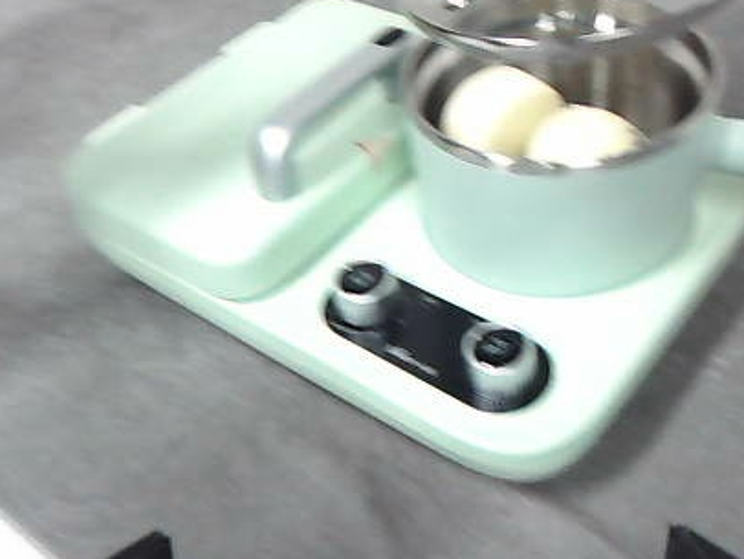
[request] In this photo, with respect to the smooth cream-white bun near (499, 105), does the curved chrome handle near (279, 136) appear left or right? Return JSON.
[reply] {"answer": "left"}
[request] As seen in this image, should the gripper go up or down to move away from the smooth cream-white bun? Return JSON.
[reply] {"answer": "down"}
